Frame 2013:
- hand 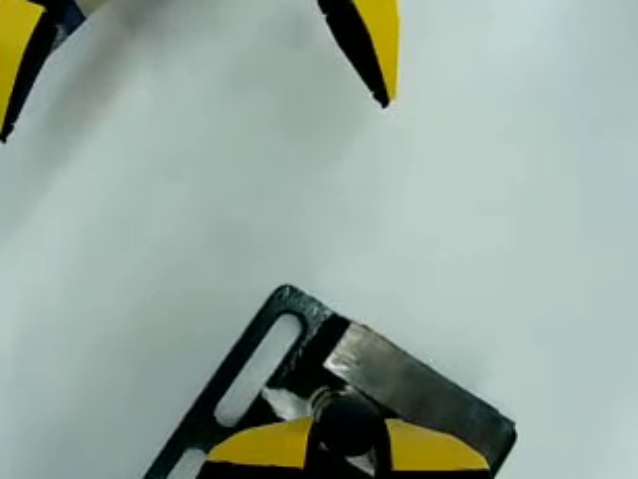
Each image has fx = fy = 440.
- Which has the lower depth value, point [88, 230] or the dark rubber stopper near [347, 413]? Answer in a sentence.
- Of the two, point [88, 230] and the dark rubber stopper near [347, 413], the one nearest the camera is the dark rubber stopper near [347, 413].
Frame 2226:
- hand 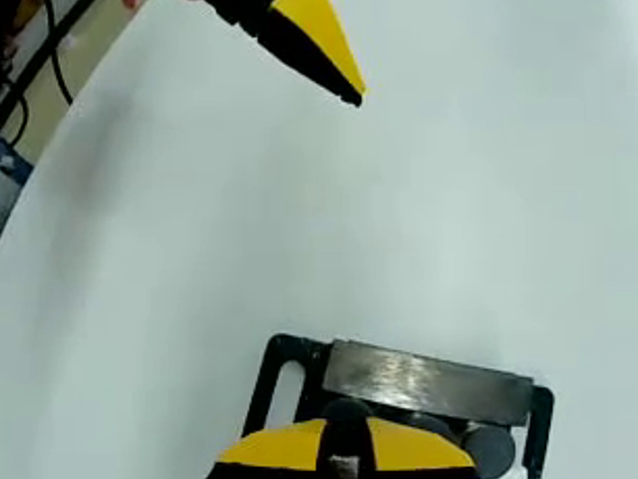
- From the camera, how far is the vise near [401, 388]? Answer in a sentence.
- By my estimate, the vise near [401, 388] is 151 mm from the camera.
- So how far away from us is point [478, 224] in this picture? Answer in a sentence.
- The distance from the camera to point [478, 224] is 224 mm.
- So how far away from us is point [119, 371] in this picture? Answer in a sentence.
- By my estimate, point [119, 371] is 196 mm from the camera.
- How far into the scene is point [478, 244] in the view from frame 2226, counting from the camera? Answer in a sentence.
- Measured from the camera, point [478, 244] in the view from frame 2226 is 219 mm away.
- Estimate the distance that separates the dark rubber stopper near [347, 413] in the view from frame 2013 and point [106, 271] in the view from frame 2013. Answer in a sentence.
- The direct distance between the dark rubber stopper near [347, 413] in the view from frame 2013 and point [106, 271] in the view from frame 2013 works out to 128 mm.
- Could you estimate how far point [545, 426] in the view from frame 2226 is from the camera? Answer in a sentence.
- The distance from the camera to point [545, 426] in the view from frame 2226 is 176 mm.
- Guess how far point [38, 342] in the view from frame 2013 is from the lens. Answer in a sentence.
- In camera coordinates, point [38, 342] in the view from frame 2013 has a depth of 174 mm.
